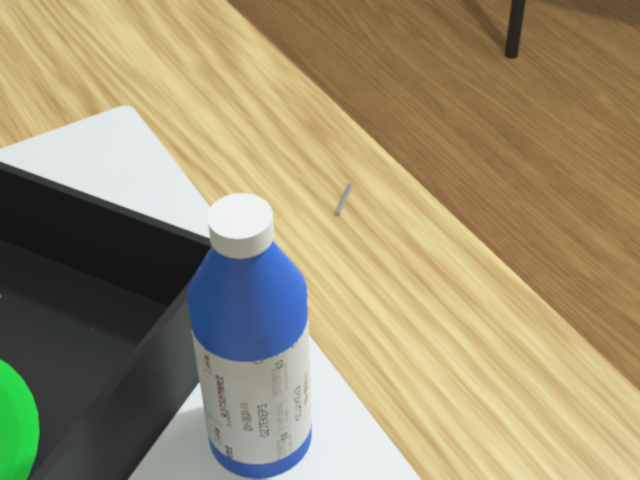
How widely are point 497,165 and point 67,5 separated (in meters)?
1.186

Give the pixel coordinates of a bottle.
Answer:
(251,343)

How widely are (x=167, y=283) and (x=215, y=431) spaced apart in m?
0.122

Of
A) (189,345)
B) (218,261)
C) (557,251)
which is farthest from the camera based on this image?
(557,251)

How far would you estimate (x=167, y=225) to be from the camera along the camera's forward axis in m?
0.629

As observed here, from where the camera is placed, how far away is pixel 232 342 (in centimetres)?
50.9

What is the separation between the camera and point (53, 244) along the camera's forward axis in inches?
27.43

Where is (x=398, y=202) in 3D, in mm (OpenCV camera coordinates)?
(55, -26, 751)

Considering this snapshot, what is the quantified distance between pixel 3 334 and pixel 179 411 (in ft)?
0.423

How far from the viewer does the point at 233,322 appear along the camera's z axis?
50.4 centimetres

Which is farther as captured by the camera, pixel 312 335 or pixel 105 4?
pixel 105 4

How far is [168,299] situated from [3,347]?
0.105 m

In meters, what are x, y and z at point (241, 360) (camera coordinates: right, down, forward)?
(-0.038, 0.059, 0.518)

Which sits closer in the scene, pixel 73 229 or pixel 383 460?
pixel 383 460

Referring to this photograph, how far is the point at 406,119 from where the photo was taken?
2.083 meters

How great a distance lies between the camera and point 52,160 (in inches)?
30.99

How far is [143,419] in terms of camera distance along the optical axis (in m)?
0.586

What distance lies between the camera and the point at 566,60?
2.213 meters
